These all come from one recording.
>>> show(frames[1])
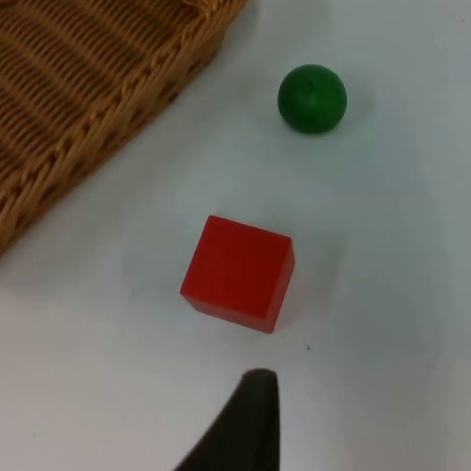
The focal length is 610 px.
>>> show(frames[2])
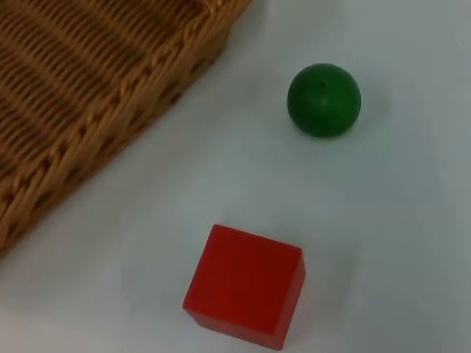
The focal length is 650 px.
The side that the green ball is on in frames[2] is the right.
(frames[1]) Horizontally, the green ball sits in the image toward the right.
